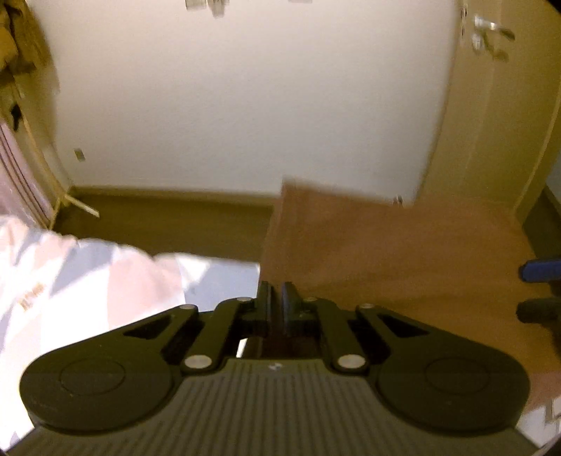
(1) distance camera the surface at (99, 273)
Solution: Relative to the camera, the surface at (99, 273) sits at a depth of 0.328 meters.
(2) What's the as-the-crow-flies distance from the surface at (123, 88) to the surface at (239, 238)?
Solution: The real-world distance between the surface at (123, 88) and the surface at (239, 238) is approximately 0.995 meters.
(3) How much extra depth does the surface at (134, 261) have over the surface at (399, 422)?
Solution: The additional distance from the camera to the surface at (134, 261), beyond the surface at (399, 422), is 0.329 meters.
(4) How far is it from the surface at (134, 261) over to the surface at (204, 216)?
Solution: A straight line from the surface at (134, 261) to the surface at (204, 216) would be 1.066 meters long.
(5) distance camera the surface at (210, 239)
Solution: Seen from the camera, the surface at (210, 239) lies at a depth of 1.313 meters.
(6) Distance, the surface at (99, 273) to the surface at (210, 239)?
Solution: Between the surface at (99, 273) and the surface at (210, 239), the distance is 0.988 meters.
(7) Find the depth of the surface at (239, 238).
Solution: The photo places the surface at (239, 238) at a depth of 1.313 meters.
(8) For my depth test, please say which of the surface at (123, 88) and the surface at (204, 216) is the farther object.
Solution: Checking the surface at (123, 88) against the surface at (204, 216), the farther from the camera turns out to be the surface at (204, 216).
